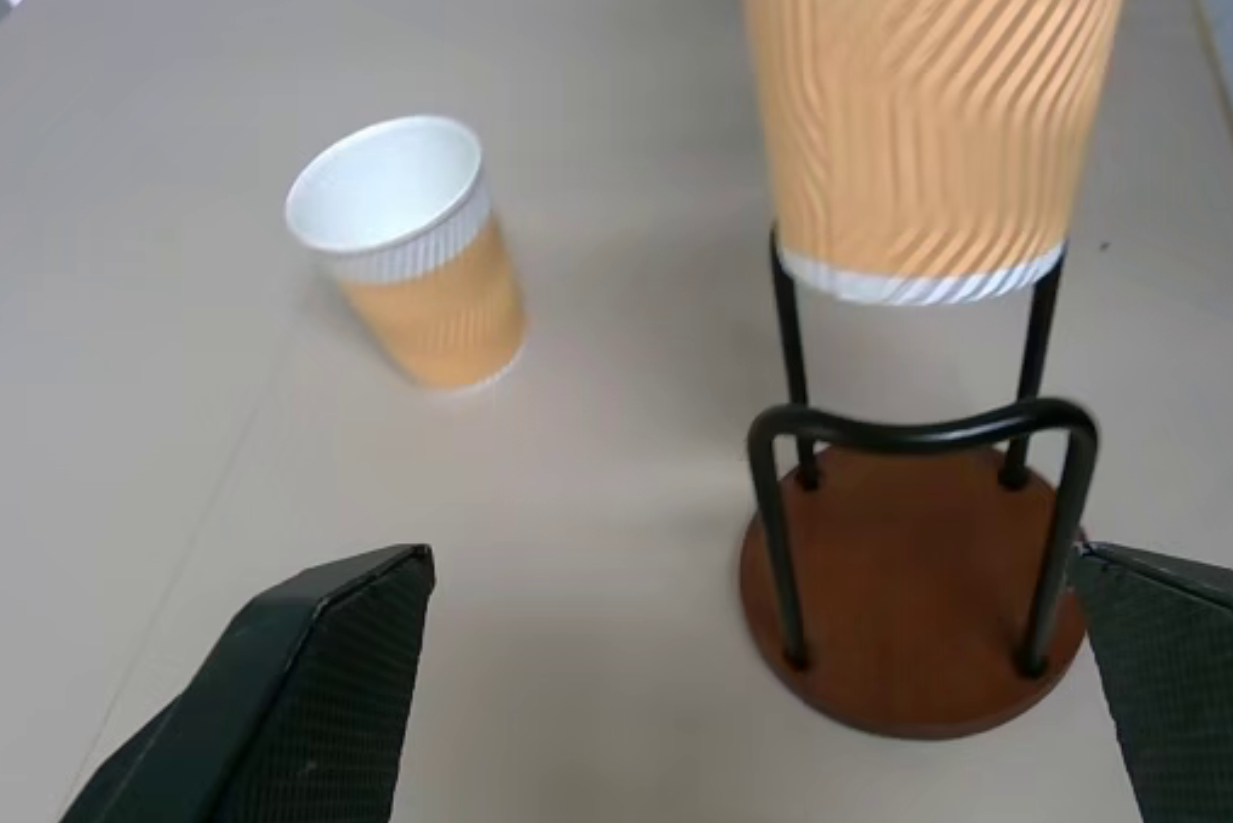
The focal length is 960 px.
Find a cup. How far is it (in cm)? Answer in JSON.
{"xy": [391, 207], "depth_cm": 36.4}
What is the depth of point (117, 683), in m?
0.34
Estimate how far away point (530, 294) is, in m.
0.41
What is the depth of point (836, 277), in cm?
19.4
